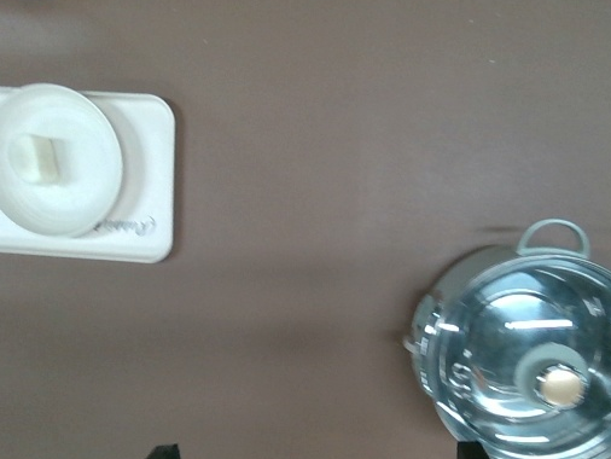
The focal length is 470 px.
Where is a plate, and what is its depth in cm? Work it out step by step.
Pixel: (62, 205)
Opposite edges: (51, 85), (51, 234)
Size in the image = 234 - 85 = 149 px
Real size ≈ 20.1 cm
Depth = focal length × real size / size in the image = 470 × 20.1 / 149 = 63.4 cm
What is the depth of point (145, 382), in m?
0.67
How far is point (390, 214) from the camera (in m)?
0.61
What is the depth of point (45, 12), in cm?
61.4
